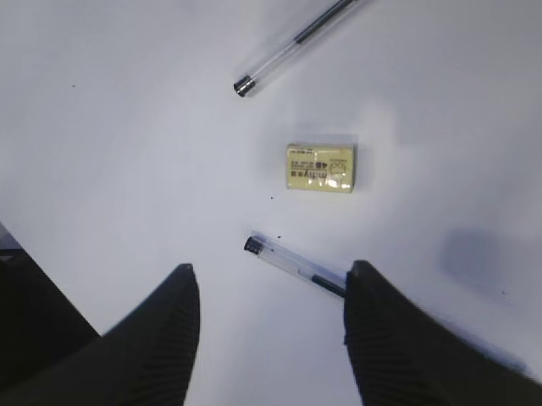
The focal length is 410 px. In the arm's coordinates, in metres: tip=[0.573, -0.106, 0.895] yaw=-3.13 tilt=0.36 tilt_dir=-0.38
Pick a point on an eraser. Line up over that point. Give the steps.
Eraser: at (320, 167)
Going straight down, the gripper lands at: (323, 191)
Gap right in the picture ≈ -0.002 m
Gap up in the picture ≈ 0.011 m
Picture right, in the arm's axes = (cos(yaw), sin(yaw)) = (cos(-3.13), sin(-3.13)) = (-1.000, -0.012)
Picture up, in the arm's axes = (-sin(yaw), cos(yaw)) = (0.012, -1.000)
Move = gap right × picture right + gap up × picture up = -0.002 × (-1.000, -0.012) + 0.011 × (0.012, -1.000) = (0.002, -0.011) m
New position = tip + move = (0.573, -0.106) + (0.002, -0.011) = (0.575, -0.117) m
Length of the move = √(0.002² + (-0.011)²) = 0.011 m
Already lined up (within 0.02 m)? 0.011 < 0.02, so yes
